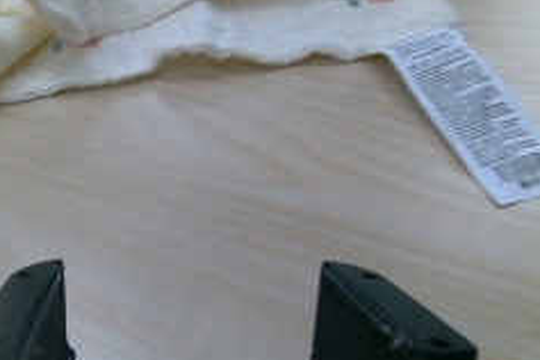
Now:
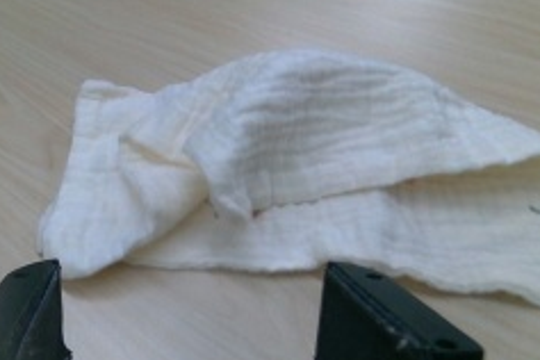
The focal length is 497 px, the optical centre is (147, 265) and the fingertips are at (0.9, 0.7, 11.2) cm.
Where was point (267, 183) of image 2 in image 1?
[99, 8]
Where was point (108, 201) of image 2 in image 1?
out of view
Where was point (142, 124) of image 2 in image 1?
out of view
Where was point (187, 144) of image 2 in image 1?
out of view
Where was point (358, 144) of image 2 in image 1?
out of view
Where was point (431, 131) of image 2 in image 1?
out of view
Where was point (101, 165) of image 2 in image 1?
out of view
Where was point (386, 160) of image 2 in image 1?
out of view
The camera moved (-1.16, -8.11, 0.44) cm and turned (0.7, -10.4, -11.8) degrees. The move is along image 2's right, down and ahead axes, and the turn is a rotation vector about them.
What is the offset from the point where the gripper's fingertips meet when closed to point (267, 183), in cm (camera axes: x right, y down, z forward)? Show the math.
In image 1: (99, 8)
Lens distortion: small
With the camera's turn undone = (99, 8) rotated by (-0.7, 10.4, 11.8) degrees = (242, 18)
Parallax in y = 18 - 183 = -165 px
Pixels from centre = 18 - 265 = -247 px
Depth = (focal length * move down - pixels from centre * move ahead) / parallax = (497 * (-8.11) - (-247) * 0.44) / (-165) = (-4030.67 - (-108.68)) / (-165) = -3921.99 / (-165) = 23.8 cm
Right of the camera = (x - centre x) * depth / focal length = (267 - 147) * 23.8 / 497 = 5.7 cm
Down from the camera = (y - centre y) * depth / focal length = (183 - 265) * 23.8 / 497 = -3.9 cm
From the fingertips = (right, down, depth) - fingertips = (5.7, -3.9, 23.8) - (0.9, 0.7, 11.2) = (4.8, -4.6, 12.6) cm
Would closing now pinch that exact spot? no
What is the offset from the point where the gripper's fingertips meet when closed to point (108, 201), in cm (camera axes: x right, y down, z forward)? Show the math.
In image 1: out of view, so can't triangulate
Estimated depth ≈ 25.4 cm
Right of the camera = (x - centre x) * depth / focal length = (108 - 147) * 25.4 / 497 = -2.0 cm
Down from the camera = (y - centre y) * depth / focal length = (201 - 265) * 25.4 / 497 = -3.3 cm
From the fingertips = (right, down, depth) - fingertips = (-2.0, -3.3, 25.4) - (0.9, 0.7, 11.2) = (-2.9, -4.0, 14.2) cm
Would closing now pinch that exact spot? no
